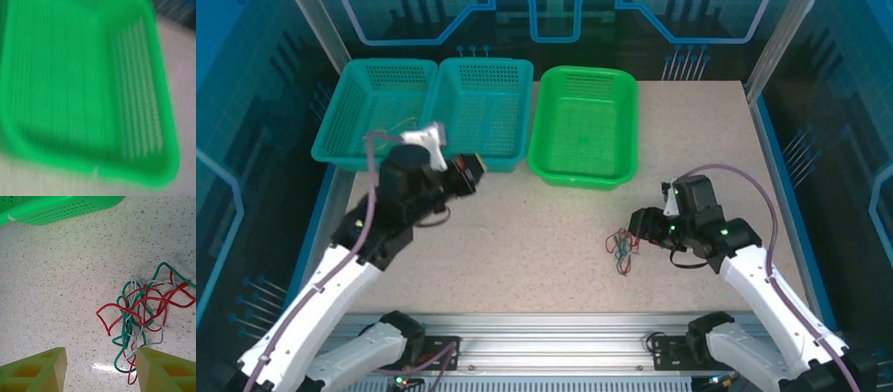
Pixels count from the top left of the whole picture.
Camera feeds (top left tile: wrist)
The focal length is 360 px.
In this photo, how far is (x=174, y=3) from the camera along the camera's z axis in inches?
31.22

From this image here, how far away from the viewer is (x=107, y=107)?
0.573m

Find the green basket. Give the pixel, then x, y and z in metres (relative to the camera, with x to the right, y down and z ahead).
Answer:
[75, 68], at (-0.036, -0.047, 0.570)

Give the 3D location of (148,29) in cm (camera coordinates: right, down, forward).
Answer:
(8.3, -11.2, 59.1)

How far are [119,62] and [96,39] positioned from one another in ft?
0.217

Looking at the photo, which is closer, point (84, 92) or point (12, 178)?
point (12, 178)

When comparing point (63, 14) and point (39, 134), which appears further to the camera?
point (63, 14)

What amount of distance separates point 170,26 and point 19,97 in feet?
1.653

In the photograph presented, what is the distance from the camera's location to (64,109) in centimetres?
51.5

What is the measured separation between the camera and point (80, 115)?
52.9 cm

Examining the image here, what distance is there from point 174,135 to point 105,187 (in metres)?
0.121

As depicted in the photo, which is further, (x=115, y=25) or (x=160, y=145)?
(x=115, y=25)

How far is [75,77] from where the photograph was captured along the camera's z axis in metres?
0.560

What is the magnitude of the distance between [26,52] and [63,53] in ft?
0.230

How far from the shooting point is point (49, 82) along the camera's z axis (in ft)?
1.706

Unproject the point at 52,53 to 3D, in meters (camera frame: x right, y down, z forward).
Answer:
(-0.070, -0.068, 0.552)

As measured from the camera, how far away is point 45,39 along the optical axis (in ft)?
1.823

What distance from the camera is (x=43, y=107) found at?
19.37 inches
